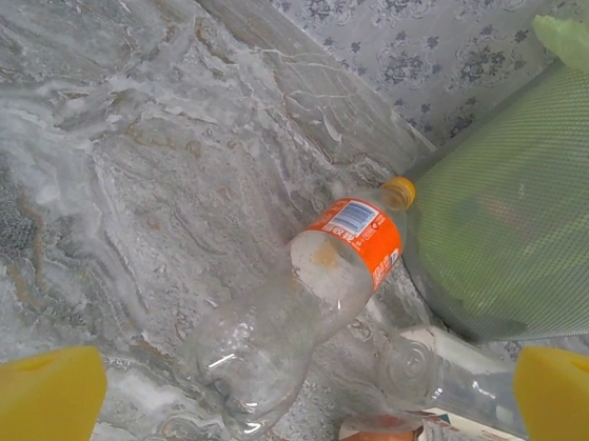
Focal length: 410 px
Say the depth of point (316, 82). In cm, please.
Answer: 43.9 centimetres
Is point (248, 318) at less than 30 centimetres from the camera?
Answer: yep
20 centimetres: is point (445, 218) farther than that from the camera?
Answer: yep
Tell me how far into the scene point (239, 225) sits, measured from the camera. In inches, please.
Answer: 12.7 inches
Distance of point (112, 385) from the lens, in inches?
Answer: 9.4 inches
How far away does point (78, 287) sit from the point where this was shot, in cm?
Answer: 24.8 centimetres
